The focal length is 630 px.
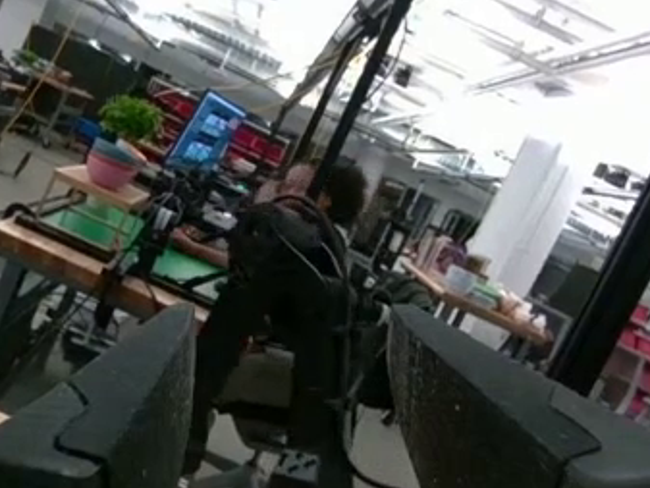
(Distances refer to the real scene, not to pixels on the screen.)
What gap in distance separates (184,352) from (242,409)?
0.573 m

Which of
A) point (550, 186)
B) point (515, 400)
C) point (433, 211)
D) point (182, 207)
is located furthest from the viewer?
point (433, 211)

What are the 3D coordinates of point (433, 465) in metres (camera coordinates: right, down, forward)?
(0.015, 0.031, 0.090)

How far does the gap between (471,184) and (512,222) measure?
2.246ft

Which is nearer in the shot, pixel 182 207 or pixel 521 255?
pixel 182 207

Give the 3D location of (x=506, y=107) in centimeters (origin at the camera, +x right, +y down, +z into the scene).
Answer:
(153.7, -118.4, 558.1)

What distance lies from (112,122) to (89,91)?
3.827m

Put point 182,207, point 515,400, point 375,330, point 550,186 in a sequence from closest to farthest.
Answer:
point 515,400 → point 375,330 → point 182,207 → point 550,186

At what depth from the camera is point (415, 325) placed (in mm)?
99

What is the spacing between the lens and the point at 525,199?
513.2 cm

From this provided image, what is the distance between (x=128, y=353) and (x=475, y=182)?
5.768m

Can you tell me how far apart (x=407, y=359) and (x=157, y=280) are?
176.0 cm

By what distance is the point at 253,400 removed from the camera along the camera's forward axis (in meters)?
0.628

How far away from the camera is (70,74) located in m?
5.664

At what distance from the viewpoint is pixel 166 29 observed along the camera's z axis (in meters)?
5.567

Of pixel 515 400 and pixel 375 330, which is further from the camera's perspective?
pixel 375 330

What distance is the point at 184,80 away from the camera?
5.700 metres

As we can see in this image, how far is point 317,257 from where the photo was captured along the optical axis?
60.1cm

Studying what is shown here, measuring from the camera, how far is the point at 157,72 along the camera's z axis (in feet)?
18.657

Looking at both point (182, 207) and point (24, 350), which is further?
point (24, 350)

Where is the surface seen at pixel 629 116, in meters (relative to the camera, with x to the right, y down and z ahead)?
(2.290, -0.973, 5.028)

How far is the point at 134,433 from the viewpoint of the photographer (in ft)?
0.206

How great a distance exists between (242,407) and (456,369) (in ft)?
1.909
